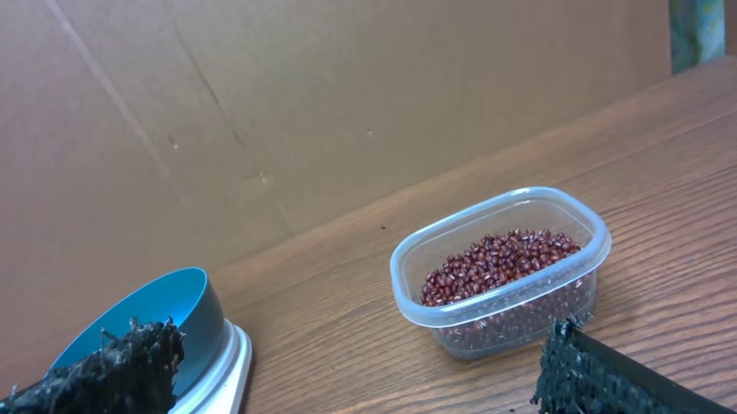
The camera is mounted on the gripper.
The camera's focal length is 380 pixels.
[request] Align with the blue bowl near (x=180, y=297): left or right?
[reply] left
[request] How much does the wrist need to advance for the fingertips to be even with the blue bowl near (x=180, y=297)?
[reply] 27.6 centimeters
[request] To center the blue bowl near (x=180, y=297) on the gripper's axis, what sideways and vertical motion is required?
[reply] left: 21.7 centimeters, then down: 20.6 centimeters
